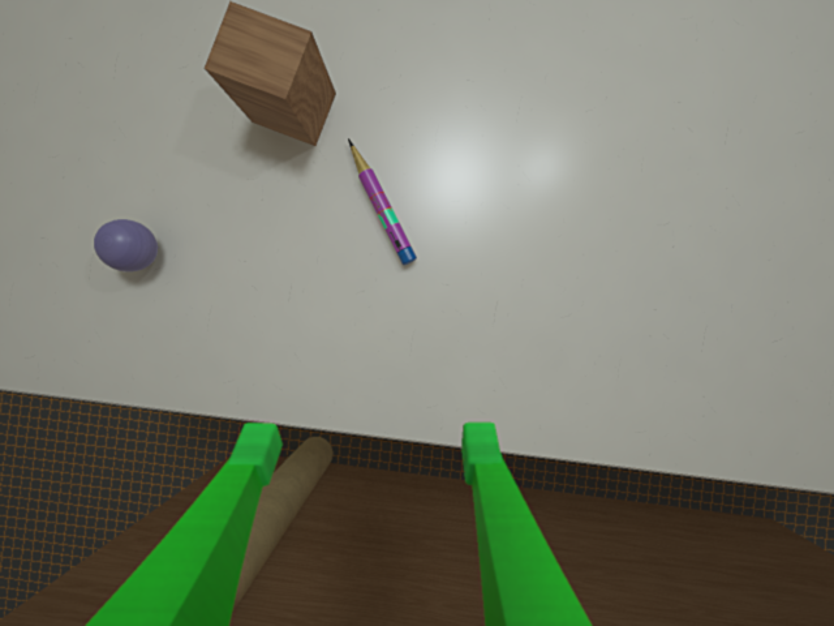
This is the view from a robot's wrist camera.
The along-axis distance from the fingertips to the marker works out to 24 cm.
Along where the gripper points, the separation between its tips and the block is 23 cm.
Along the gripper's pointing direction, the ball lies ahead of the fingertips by 20 cm.
